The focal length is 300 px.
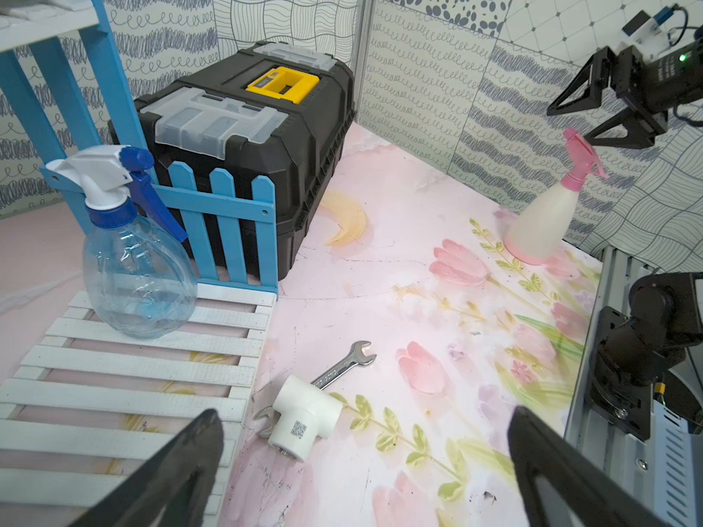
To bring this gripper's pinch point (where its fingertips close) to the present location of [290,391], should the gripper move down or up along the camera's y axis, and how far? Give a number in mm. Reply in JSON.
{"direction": "down", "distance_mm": 66}

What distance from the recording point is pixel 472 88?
2.151 ft

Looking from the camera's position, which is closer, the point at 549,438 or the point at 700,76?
the point at 549,438

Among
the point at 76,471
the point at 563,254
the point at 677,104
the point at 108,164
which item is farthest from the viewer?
the point at 563,254

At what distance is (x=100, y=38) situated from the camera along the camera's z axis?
211mm

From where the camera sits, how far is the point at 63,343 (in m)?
0.313

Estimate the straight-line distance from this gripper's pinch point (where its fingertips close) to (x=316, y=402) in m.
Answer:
0.211

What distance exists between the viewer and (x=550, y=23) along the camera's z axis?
1.702 feet

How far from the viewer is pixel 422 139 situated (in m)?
0.794

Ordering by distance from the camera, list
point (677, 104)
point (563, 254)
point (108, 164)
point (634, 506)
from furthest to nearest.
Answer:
point (563, 254), point (677, 104), point (108, 164), point (634, 506)

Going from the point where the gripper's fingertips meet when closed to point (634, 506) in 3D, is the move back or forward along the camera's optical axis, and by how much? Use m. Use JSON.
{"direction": "back", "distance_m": 0.039}

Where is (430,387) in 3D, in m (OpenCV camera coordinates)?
(0.095, 0.138, 0.353)

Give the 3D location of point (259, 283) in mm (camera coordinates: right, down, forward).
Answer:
(-121, 25, 396)

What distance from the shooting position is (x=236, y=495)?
26.6 cm

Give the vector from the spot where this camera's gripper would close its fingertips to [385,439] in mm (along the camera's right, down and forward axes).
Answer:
(31, 123, 214)

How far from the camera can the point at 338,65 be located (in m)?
0.531

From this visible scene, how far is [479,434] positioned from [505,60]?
655mm

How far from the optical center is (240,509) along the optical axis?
26.0 centimetres

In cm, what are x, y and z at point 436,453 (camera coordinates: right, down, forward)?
(8.9, 18.5, 30.8)

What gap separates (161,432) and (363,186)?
1.605 ft

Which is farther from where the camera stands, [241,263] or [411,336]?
[411,336]

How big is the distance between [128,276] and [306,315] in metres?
0.190

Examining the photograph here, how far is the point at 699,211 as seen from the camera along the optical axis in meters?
0.502

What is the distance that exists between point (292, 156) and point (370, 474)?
31.1cm

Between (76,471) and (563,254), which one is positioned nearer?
(76,471)

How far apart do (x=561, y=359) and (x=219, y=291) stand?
46.9 centimetres

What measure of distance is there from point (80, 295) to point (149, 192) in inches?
8.29
